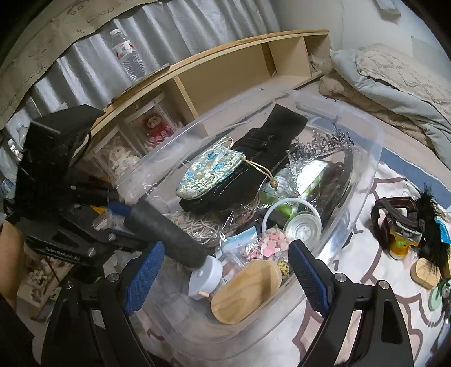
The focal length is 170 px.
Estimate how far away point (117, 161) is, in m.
0.52
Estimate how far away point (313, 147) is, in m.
0.28
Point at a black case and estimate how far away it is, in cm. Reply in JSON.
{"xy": [265, 147], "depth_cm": 27.1}
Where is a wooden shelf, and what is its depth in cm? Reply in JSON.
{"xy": [225, 71], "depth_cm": 71.0}
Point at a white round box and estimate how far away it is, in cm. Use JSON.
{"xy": [206, 277], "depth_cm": 18.8}
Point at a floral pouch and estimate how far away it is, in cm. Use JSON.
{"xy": [209, 175], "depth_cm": 25.5}
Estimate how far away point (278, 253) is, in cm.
19.0
